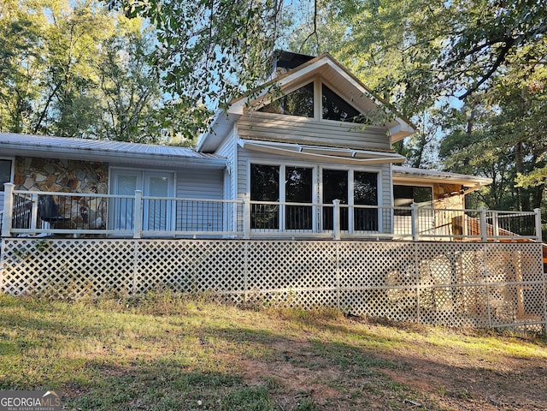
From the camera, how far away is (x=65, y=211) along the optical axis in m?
9.37

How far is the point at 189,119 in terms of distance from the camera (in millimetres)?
5590

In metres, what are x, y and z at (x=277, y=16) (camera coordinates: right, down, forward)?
(0.07, -3.28, 6.48)

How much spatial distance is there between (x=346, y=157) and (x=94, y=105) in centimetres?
1679

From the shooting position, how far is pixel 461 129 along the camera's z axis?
83.5ft

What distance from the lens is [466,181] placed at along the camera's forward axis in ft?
44.9

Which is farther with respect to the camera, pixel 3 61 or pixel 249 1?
pixel 3 61

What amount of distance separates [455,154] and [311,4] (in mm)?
11516

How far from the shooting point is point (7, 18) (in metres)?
19.2

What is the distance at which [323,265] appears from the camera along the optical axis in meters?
8.05

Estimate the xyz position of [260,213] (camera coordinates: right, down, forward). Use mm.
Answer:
(-328, 201, 9234)

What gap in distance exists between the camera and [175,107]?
5.30 meters

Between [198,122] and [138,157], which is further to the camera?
[138,157]

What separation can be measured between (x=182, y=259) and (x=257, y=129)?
3.98 m

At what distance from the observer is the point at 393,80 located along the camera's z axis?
271 inches

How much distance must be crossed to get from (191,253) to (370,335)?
3727 millimetres

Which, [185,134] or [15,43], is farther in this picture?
[15,43]

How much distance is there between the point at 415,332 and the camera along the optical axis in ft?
25.1

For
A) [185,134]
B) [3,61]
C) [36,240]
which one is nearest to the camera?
[185,134]

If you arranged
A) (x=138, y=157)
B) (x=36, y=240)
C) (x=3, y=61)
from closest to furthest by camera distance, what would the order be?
(x=36, y=240)
(x=138, y=157)
(x=3, y=61)

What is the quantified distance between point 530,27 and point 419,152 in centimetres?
2392

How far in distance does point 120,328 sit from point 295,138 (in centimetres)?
637

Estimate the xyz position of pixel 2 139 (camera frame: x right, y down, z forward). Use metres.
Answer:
(-6.59, -1.61, 9.05)
